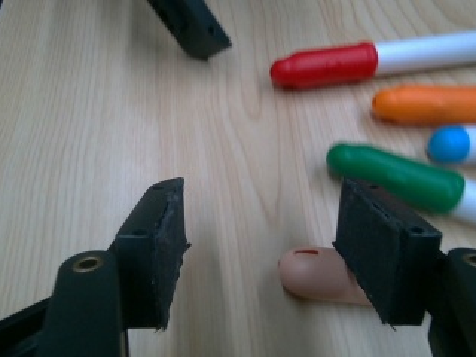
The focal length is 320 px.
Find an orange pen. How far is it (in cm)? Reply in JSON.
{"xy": [432, 104], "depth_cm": 13.2}
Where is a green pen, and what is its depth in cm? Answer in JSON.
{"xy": [397, 177], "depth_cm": 11.6}
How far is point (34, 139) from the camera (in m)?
0.136
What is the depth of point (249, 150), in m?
0.136
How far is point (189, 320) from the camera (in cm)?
10.5
